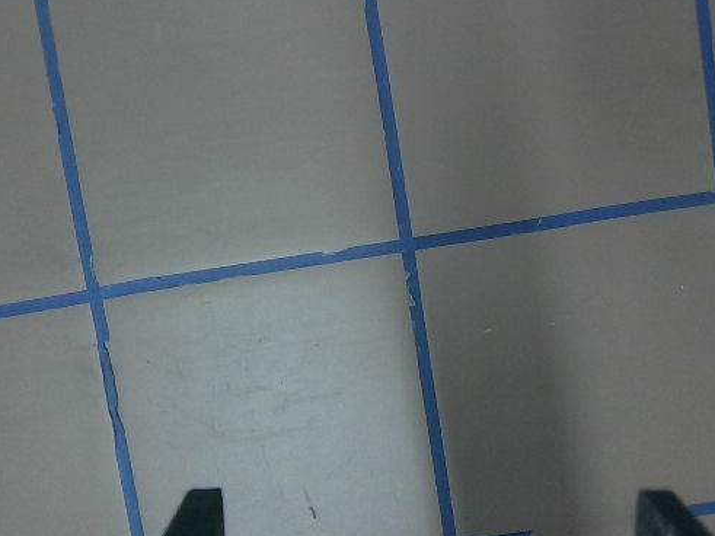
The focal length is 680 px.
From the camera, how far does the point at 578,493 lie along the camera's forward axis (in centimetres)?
52.1

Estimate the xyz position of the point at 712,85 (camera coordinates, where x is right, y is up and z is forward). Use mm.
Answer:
(264, 136, 494)

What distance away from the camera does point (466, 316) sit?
51.2cm

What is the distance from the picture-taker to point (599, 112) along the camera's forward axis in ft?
1.634

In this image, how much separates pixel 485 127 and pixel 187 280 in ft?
0.828

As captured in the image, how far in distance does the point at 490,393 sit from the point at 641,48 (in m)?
0.282

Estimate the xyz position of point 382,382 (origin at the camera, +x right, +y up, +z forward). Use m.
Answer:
(0.019, -0.088, 0.518)

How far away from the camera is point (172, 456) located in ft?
1.725

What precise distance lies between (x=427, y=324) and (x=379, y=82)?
7.28 inches

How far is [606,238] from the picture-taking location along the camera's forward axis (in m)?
0.505

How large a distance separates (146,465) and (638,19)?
0.501m

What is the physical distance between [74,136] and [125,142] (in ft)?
0.126

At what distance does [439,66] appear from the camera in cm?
49.8

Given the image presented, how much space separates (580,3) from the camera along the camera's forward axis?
1.615 feet

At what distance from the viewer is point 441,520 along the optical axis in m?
0.525

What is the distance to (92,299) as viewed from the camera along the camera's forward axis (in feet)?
1.699

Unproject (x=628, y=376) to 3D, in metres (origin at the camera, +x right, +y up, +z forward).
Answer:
(0.207, -0.083, 0.513)

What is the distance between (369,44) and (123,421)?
1.121 ft
